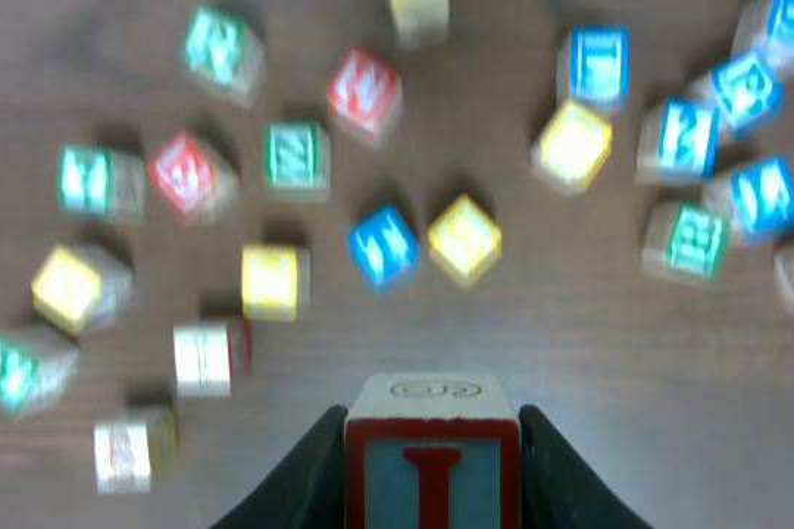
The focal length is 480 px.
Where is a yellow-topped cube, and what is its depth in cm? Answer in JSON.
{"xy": [572, 146], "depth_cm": 25.2}
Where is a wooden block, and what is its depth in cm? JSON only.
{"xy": [134, 438], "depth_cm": 26.9}
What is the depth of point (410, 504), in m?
0.079
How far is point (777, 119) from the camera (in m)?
0.279
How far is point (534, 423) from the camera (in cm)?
8.2
